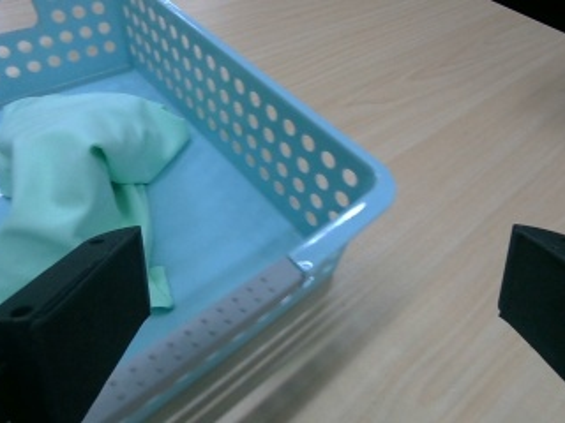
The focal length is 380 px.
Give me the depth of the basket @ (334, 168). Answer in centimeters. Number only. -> 19
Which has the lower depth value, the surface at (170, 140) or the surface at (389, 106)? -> surface at (170, 140)
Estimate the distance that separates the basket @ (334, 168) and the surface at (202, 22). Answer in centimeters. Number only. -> 31
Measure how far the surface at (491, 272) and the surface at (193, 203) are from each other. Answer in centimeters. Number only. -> 20
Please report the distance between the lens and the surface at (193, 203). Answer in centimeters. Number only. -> 25
